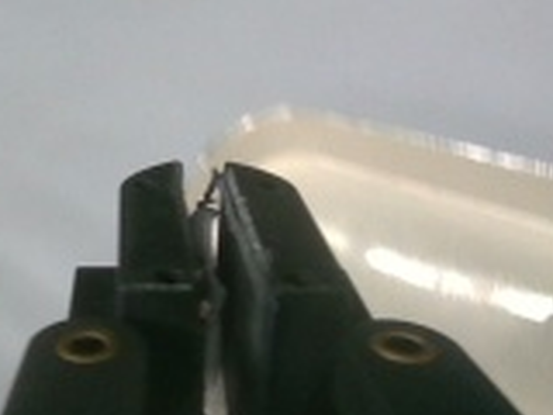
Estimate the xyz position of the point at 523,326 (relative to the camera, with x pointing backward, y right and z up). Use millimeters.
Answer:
(-225, 66, -33)

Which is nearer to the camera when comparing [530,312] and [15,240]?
[530,312]

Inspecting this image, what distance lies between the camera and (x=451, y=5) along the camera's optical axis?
295 mm

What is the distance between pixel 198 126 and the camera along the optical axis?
0.312m

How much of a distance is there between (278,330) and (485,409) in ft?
0.073

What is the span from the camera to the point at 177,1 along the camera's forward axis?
1.183ft

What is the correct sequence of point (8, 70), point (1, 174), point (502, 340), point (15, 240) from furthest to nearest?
point (8, 70), point (1, 174), point (15, 240), point (502, 340)

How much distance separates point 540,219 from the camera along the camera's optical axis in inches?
9.27

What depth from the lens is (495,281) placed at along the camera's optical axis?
0.234 metres

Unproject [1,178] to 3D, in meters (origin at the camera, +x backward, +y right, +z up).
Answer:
(-0.344, -0.132, 0.014)

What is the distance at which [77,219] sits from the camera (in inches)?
12.26

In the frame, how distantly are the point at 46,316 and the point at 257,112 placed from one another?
117 mm

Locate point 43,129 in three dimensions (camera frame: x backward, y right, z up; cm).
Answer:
(-35.0, -11.3, 3.8)

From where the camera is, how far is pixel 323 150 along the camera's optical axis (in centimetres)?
27.4

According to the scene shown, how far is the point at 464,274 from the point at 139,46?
0.632 feet

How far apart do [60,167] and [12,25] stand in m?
0.127

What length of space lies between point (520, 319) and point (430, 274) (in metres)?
0.028

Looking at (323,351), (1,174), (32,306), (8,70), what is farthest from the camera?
(8,70)

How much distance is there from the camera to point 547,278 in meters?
0.229

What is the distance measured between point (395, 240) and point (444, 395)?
18.2cm

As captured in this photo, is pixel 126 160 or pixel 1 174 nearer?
pixel 126 160

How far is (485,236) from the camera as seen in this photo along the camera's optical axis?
242mm

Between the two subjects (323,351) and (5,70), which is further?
(5,70)
